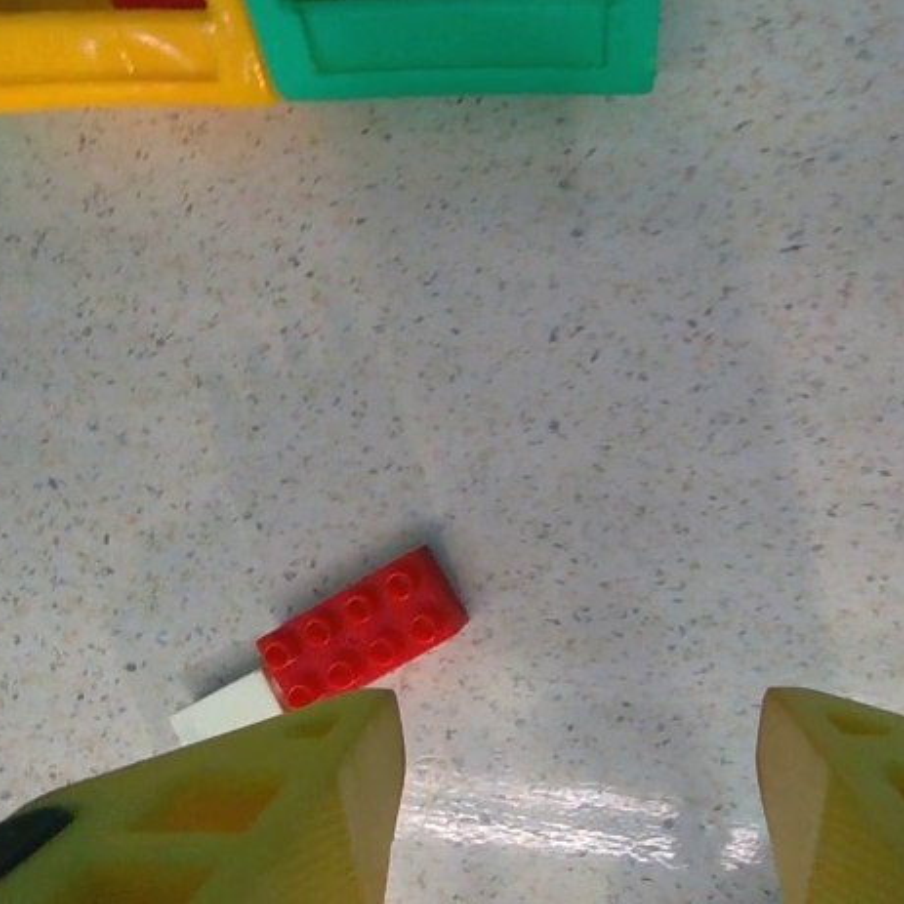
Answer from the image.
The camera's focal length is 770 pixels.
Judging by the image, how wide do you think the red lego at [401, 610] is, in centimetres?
3.1 cm.
